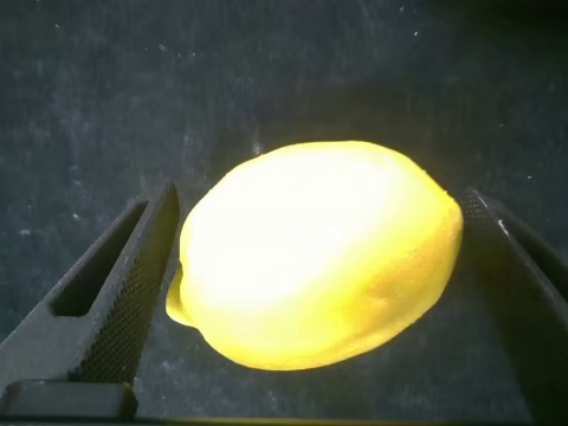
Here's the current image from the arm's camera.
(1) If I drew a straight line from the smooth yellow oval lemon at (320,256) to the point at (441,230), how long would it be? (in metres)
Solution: 0.035 metres
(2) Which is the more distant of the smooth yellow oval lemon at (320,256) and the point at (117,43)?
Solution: the point at (117,43)
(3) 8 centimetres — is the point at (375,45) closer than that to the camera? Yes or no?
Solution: no
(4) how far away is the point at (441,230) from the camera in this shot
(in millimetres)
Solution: 100 millimetres
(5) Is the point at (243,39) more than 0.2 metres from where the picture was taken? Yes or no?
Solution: no
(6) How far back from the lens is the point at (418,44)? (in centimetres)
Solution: 12.9 centimetres
